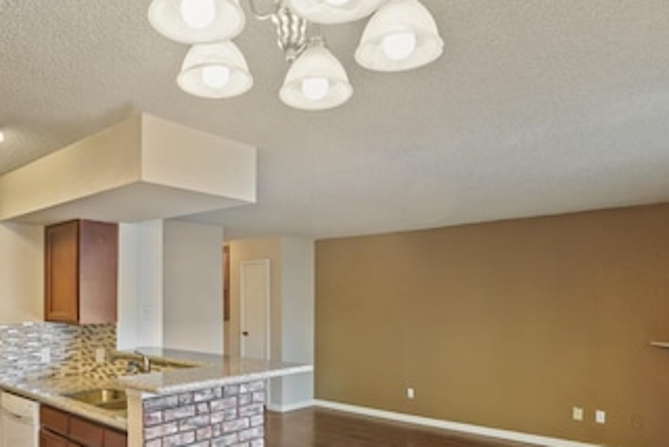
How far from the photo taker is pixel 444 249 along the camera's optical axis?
6.46 meters

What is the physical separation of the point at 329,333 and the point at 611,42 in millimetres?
5625

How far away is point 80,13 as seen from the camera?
5.40 feet

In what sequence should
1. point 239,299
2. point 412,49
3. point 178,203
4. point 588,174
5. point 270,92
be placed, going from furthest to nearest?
point 239,299, point 588,174, point 178,203, point 270,92, point 412,49

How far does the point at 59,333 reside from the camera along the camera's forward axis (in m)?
3.83

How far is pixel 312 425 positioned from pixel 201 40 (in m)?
5.68

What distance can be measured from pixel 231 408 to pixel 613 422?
4177mm

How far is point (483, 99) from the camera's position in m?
2.58

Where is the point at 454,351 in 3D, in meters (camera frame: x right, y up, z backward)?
(1.33, -1.52, -6.21)

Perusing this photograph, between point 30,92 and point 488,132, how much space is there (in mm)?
2259

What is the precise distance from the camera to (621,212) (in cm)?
556

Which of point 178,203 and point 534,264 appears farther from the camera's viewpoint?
point 534,264

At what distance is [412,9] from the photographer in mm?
1264

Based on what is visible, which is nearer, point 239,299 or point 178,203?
point 178,203

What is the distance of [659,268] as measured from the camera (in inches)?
209

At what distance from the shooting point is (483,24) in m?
1.93

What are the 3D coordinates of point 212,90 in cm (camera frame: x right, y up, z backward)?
(-35, 35, -148)

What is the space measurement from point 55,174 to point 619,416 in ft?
17.5

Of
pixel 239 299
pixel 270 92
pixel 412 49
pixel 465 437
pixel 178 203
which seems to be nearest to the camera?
pixel 412 49

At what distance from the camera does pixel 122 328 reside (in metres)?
3.98

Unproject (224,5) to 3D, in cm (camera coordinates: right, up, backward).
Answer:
(-23, 42, -110)

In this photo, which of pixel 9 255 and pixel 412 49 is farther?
pixel 9 255

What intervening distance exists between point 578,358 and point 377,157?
11.3ft
